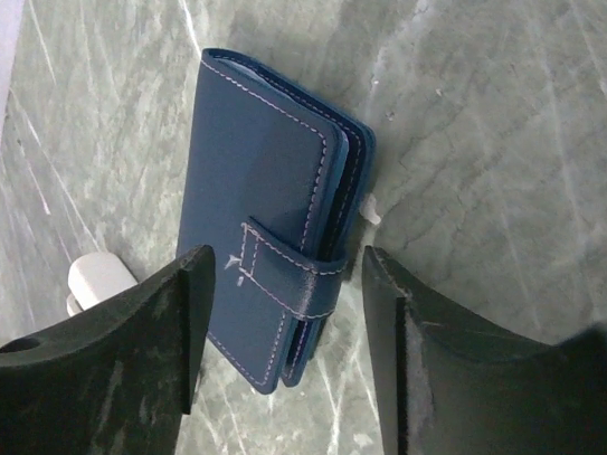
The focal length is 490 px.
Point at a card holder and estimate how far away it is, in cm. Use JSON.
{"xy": [259, 168], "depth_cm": 15.3}
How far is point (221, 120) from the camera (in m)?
0.16
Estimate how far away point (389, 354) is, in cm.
11.9
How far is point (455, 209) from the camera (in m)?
0.13
